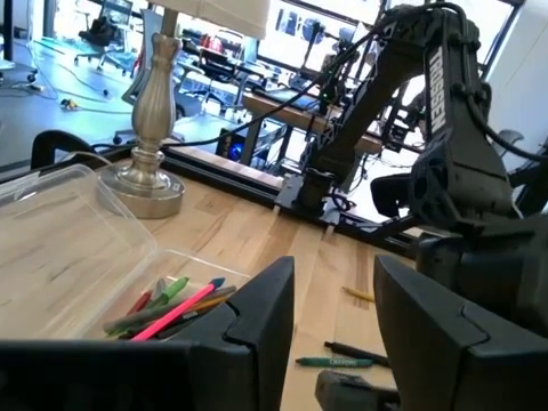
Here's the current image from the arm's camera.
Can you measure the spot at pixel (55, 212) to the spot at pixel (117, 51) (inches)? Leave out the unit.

196.0

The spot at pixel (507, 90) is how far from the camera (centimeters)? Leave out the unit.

333.4

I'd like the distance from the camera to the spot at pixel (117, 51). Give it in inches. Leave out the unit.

188.1

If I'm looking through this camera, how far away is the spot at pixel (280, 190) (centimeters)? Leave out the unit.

77.0

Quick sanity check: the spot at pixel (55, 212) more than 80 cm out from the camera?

no

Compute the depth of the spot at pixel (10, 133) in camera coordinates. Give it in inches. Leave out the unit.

109.4

